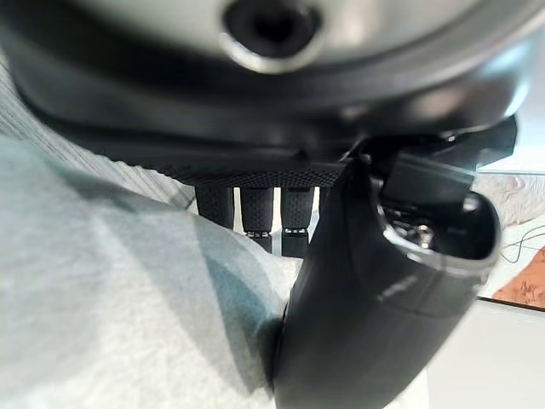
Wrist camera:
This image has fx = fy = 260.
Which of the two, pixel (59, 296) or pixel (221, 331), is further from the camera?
Pixel (221, 331)
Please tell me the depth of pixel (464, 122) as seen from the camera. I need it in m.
Around 0.055 m
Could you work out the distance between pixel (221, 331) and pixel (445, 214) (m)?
Around 0.066 m
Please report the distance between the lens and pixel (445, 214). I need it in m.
Around 0.064 m
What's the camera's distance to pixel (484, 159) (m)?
Around 0.063 m
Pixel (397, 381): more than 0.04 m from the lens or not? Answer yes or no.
Yes
